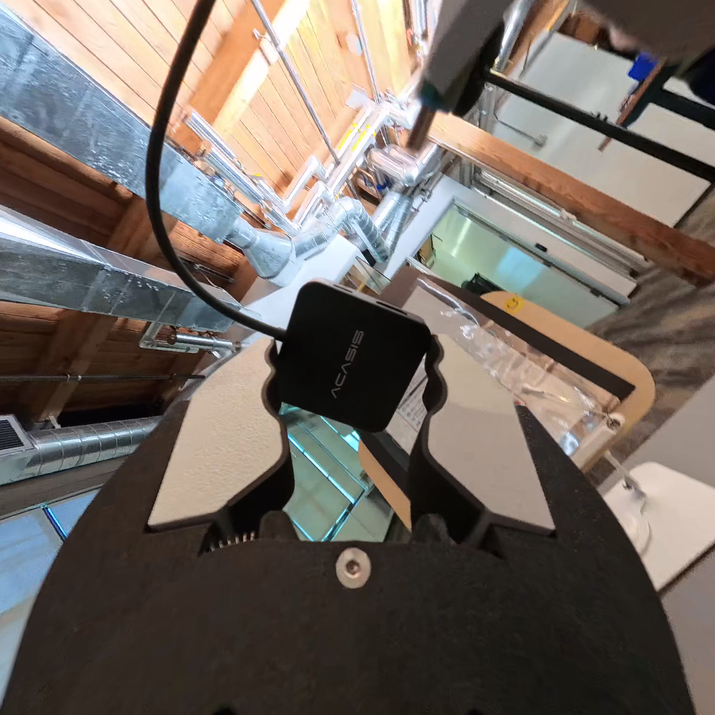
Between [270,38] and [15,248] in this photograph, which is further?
[270,38]

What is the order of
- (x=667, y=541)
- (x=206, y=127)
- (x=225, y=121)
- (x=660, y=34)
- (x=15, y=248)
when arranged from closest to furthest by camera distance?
1. (x=660, y=34)
2. (x=667, y=541)
3. (x=15, y=248)
4. (x=206, y=127)
5. (x=225, y=121)

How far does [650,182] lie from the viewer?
3829mm

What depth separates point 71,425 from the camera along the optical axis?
2.758 meters

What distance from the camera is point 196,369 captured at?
343.1 centimetres

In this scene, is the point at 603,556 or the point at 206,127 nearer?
the point at 603,556

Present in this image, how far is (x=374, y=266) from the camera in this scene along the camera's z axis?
4212mm

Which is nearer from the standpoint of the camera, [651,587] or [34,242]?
[651,587]

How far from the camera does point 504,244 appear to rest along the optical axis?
155.50 inches

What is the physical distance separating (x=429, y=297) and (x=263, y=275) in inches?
104.91

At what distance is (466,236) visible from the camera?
4.374 m

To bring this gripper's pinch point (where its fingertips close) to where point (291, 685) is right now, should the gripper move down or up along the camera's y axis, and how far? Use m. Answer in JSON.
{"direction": "down", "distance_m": 0.050}

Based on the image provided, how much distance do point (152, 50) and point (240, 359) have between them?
106.16 inches

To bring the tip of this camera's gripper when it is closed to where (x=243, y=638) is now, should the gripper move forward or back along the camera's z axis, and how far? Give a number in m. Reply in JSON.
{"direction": "back", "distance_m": 0.102}

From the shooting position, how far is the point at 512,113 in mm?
4360

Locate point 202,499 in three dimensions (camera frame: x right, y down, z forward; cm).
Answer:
(-3.2, 3.0, 6.3)

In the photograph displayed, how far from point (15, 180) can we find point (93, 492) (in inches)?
102.82

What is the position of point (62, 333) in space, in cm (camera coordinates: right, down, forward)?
(-224.1, -18.5, 228.1)

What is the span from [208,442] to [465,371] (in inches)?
3.19

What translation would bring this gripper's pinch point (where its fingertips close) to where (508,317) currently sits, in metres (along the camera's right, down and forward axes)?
(0.209, -0.047, 0.270)

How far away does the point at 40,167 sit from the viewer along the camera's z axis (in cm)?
170.6

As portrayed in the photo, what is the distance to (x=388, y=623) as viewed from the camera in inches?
1.71

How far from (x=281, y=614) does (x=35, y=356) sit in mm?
3365

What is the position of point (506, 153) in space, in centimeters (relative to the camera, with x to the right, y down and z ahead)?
(127.6, -174.5, 256.7)

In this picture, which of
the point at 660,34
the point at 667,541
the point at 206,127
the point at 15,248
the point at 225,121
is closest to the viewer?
the point at 660,34

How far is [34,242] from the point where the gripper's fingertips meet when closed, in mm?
1931

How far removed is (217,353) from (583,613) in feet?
11.196
